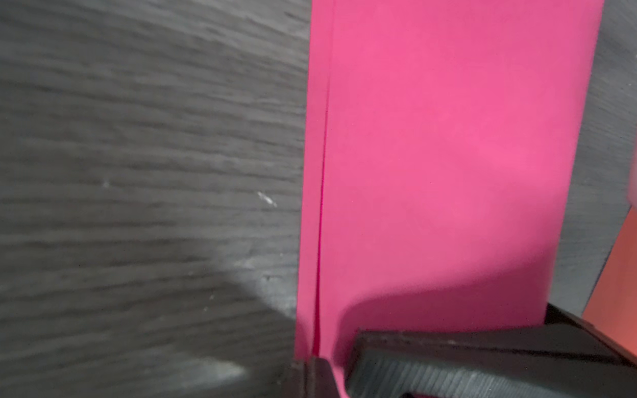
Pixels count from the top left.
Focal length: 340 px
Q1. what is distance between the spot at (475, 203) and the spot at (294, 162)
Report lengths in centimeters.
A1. approx 5.4 centimeters

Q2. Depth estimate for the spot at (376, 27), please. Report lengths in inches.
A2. 3.3 inches from the camera.

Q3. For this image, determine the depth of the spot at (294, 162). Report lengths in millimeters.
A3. I'd say 84 millimeters.

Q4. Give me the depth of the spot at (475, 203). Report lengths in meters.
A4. 0.100 meters or so.

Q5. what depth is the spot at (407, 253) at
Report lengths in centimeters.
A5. I'd say 9.7 centimeters.

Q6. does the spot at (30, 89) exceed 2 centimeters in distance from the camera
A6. yes

